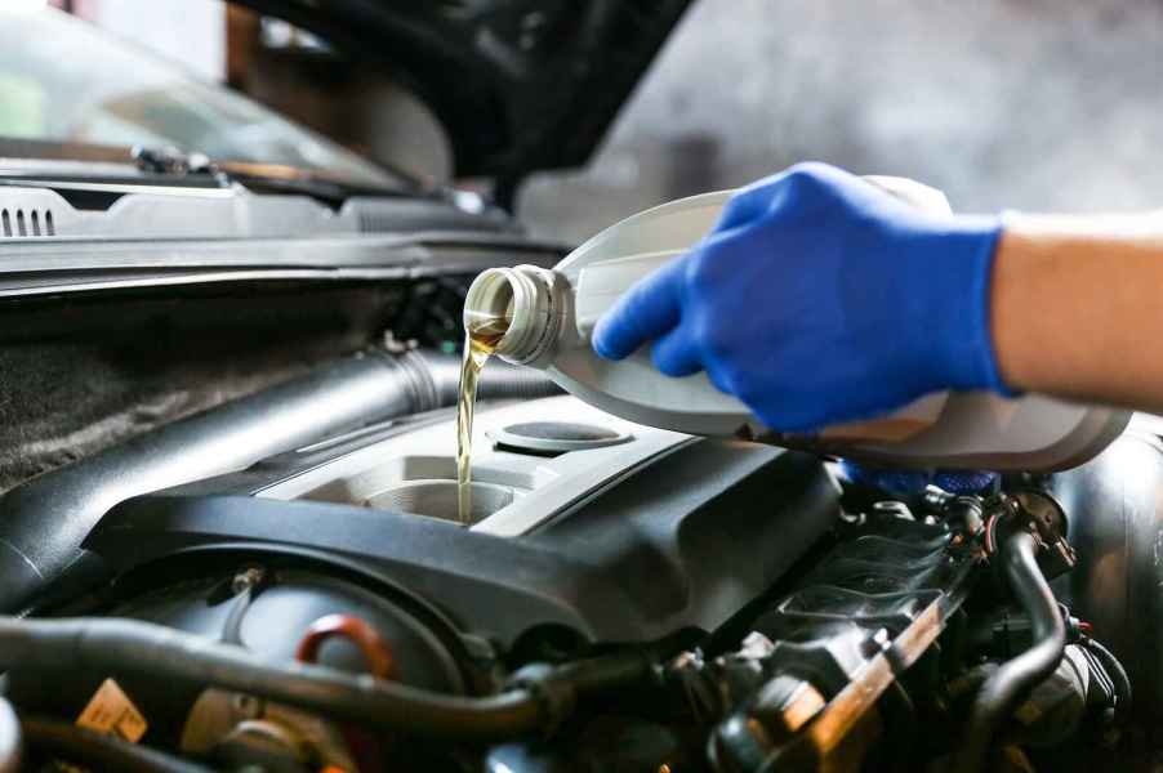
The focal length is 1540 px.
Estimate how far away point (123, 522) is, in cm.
82.1
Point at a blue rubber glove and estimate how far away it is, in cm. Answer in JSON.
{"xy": [821, 303], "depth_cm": 69.8}
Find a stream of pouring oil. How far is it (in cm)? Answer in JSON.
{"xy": [469, 374], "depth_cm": 87.1}
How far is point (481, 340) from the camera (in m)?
0.844
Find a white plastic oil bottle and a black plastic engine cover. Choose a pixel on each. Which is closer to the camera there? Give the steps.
White plastic oil bottle: at (702, 410), depth ≈ 79.9 cm
Black plastic engine cover: at (549, 570), depth ≈ 71.5 cm
Compare the depths: 71.5 < 79.9
Closer to the camera: black plastic engine cover
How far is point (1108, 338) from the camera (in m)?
0.665
